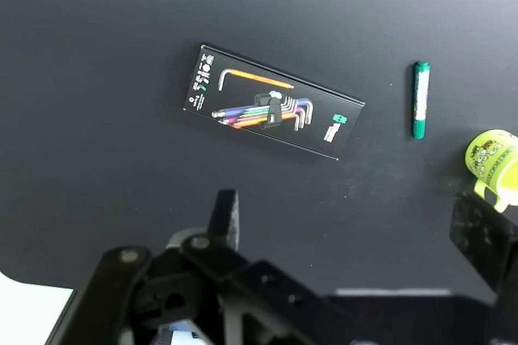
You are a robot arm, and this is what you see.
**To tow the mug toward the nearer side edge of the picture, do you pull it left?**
No

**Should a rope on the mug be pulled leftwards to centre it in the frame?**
Yes

